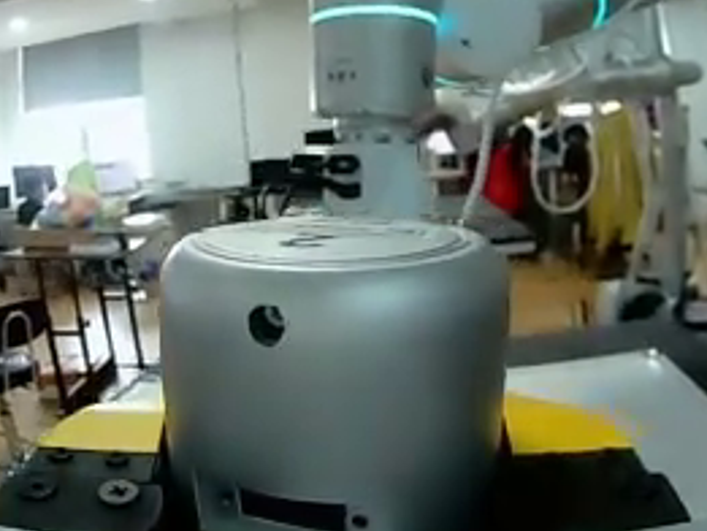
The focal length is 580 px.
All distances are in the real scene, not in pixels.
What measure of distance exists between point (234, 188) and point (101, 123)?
1445 millimetres

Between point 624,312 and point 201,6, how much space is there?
4.40 m

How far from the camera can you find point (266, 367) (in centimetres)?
7.2

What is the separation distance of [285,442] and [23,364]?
184.4 centimetres

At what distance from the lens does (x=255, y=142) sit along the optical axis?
5073 millimetres

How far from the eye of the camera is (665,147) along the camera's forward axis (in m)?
1.96

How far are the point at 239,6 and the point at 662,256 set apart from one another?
426.7 centimetres

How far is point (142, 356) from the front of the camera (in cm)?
279.5

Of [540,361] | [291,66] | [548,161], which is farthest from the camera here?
[291,66]

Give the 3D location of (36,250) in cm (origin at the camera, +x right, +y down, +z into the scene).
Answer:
(-120.5, -1.0, 196.2)

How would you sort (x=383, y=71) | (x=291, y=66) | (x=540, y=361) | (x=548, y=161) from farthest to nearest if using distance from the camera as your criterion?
(x=291, y=66) → (x=548, y=161) → (x=540, y=361) → (x=383, y=71)

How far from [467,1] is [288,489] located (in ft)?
1.40

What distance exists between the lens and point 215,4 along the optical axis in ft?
15.48

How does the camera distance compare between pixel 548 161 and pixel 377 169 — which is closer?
pixel 377 169

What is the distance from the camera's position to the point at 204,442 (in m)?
0.08

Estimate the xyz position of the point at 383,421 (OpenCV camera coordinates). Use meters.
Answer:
(0.004, 0.020, 0.072)

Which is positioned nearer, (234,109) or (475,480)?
(475,480)

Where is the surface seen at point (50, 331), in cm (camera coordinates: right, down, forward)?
(-117.7, 30.7, 202.9)

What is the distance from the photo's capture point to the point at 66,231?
2.02 metres

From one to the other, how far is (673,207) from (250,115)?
391.0cm

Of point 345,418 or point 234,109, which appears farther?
point 234,109

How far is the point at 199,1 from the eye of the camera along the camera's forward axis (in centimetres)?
461.1

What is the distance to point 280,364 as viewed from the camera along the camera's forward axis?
0.233 ft
